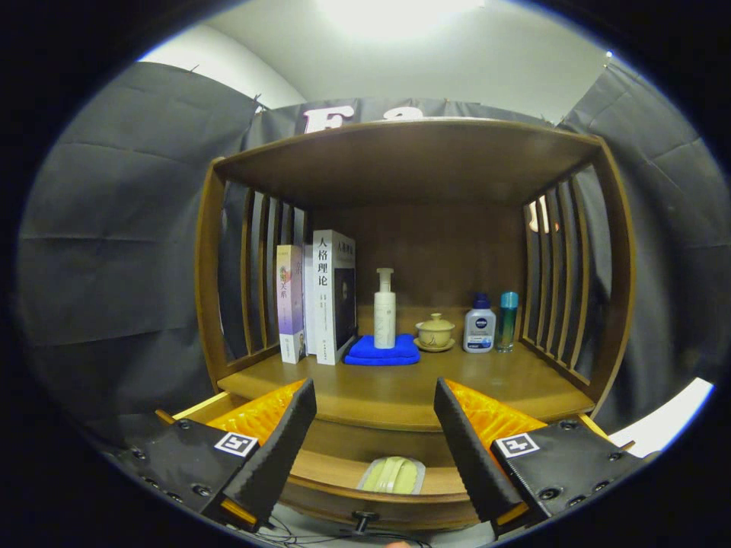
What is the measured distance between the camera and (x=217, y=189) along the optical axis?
0.317 meters

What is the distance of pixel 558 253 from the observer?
343 millimetres

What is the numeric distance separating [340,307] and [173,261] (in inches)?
29.42

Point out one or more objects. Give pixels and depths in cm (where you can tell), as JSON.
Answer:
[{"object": "folded blue cloth", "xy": [382, 357], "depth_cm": 41.5}, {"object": "pale green packet", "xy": [391, 476]}, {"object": "wooden top shelf", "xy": [414, 155], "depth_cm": 31.3}, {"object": "slim teal bottle", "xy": [508, 321], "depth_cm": 43.1}, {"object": "small lidded tea cup", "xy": [435, 332], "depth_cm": 46.2}, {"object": "small dark knob", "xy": [365, 519]}]

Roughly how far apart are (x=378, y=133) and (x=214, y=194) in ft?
0.845

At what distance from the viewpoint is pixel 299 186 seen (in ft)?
1.427

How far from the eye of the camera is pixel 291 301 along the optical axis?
1.342 ft

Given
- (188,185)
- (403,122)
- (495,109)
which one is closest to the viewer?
(403,122)

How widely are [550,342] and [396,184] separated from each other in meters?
0.442

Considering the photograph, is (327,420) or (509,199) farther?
(509,199)

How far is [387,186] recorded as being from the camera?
1.483ft

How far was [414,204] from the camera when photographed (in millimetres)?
568

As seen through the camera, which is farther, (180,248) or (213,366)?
(180,248)

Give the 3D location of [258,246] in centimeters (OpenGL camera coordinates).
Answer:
(-20.4, 6.2, -44.3)

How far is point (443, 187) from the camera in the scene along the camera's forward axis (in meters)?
0.442

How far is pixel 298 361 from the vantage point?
16.42 inches

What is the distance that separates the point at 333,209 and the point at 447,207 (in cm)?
28.6

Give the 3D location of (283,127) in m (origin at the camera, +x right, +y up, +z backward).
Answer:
(-0.499, 0.994, -1.174)
